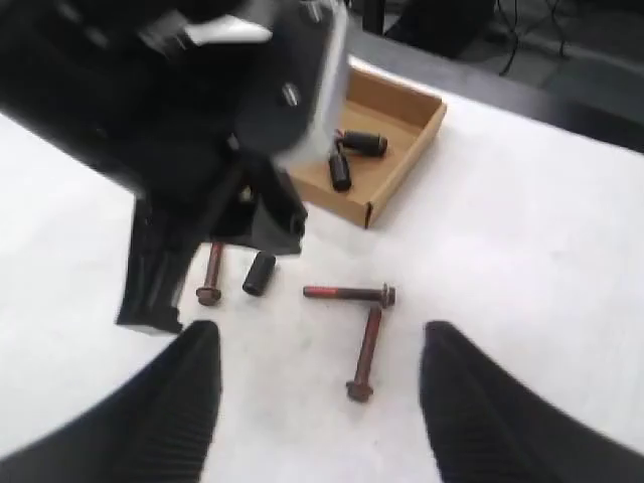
Estimate the camera's range to the point at (x=458, y=70). Use m. -> Approximately 0.576 metres.
Estimate the camera's range to the point at (x=68, y=98). Use m. -> Approximately 0.158 metres.
Estimate the camera's range to the point at (x=353, y=262). Use m. -> Approximately 0.419 metres.
Estimate the camera's range to the point at (x=593, y=345). Use m. -> Approximately 0.370 metres.
Estimate the camera's range to the point at (x=387, y=244). Use m. -> Approximately 0.429 metres.
Estimate the camera's range to the point at (x=175, y=139). Use m. -> Approximately 0.184 metres.
What's the camera's distance to the point at (x=225, y=159) in m? -> Approximately 0.201 metres.
